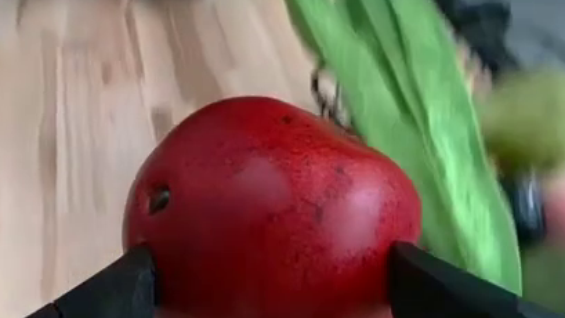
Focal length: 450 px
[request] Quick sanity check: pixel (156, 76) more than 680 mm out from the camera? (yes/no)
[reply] no
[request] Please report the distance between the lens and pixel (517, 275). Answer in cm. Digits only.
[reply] 24.8
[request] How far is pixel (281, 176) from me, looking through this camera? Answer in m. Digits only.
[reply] 0.098
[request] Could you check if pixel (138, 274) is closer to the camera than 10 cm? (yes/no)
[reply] yes
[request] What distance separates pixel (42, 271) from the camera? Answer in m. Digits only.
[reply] 0.302
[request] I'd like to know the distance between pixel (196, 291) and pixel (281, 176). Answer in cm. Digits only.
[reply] 3.1
